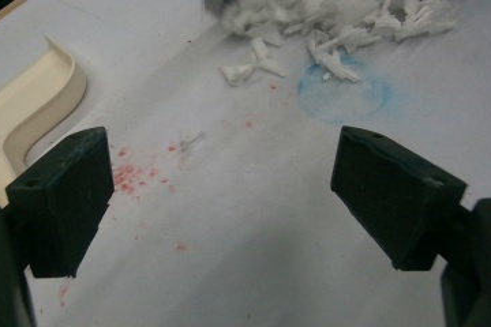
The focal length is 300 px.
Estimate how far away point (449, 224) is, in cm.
6.7
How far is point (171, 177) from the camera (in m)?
0.161
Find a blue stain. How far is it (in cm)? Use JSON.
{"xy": [340, 102], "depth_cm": 15.6}
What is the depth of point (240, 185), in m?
0.147
